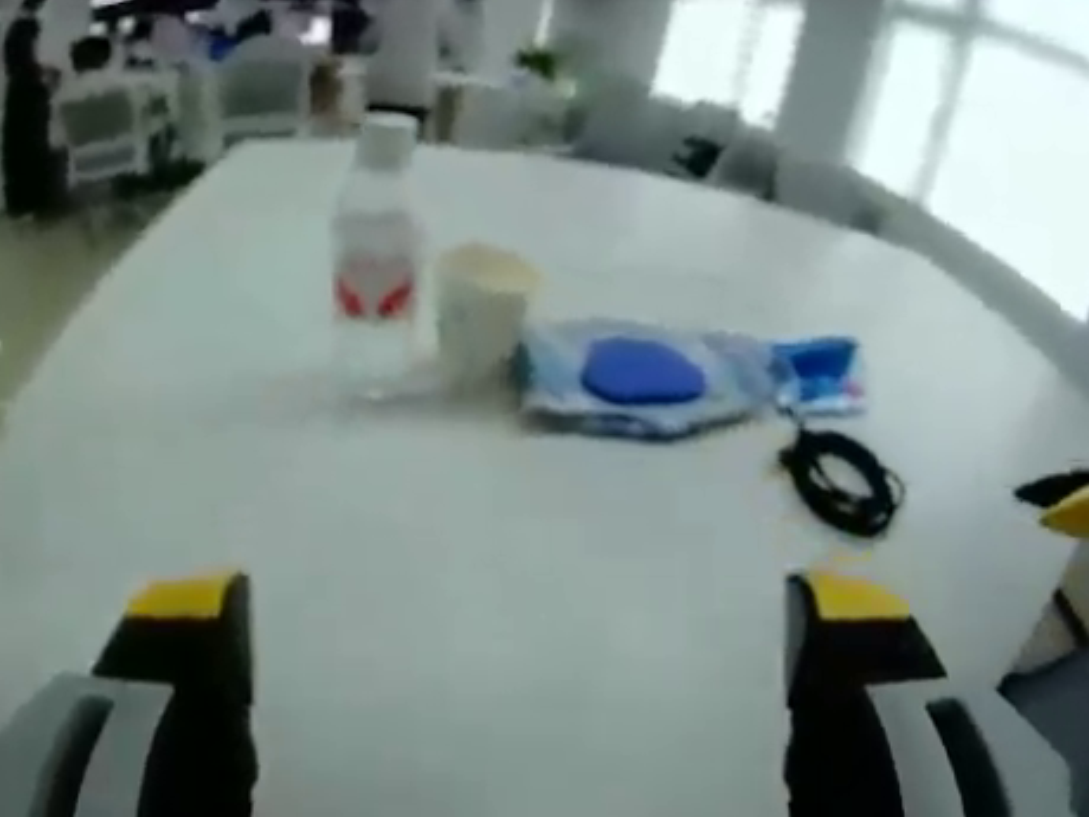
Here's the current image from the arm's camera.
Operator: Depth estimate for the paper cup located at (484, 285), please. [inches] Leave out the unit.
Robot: 11.9
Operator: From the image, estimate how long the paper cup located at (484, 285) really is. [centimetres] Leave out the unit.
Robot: 8.9
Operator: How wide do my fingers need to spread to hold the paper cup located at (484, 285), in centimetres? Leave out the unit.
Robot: 5.5
